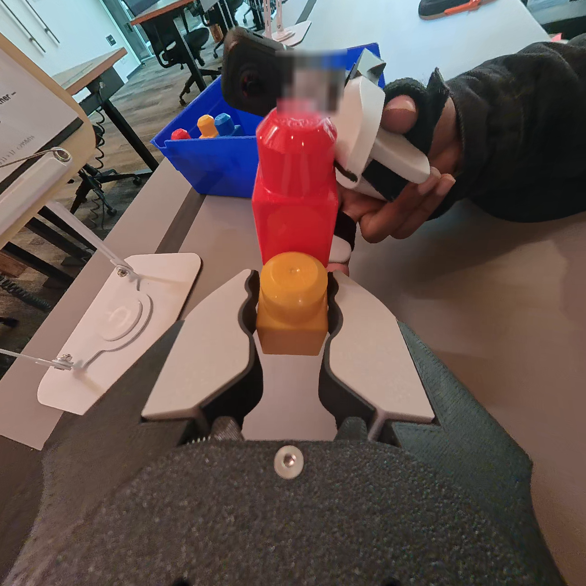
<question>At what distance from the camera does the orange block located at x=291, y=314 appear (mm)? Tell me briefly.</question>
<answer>Its depth is about 97 millimeters.</answer>
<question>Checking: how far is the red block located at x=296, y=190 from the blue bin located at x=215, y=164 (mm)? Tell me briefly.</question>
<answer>Somewhere around 326 millimeters.</answer>
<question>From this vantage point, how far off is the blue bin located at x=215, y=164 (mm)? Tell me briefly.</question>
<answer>Its depth is about 355 millimeters.</answer>
